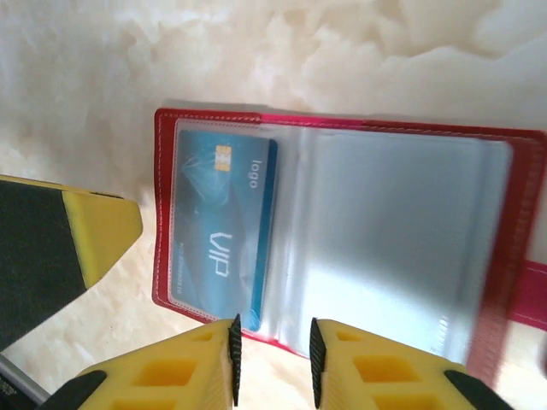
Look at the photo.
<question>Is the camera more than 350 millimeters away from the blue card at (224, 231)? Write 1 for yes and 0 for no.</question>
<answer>0</answer>
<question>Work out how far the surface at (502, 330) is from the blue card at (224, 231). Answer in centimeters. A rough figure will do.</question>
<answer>~11 centimeters</answer>
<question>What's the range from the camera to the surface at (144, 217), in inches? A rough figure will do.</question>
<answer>~7 inches</answer>
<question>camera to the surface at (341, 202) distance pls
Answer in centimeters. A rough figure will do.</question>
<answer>~13 centimeters</answer>
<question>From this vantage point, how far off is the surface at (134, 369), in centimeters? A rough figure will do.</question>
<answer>~6 centimeters</answer>
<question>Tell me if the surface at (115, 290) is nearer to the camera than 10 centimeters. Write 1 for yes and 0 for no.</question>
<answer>0</answer>
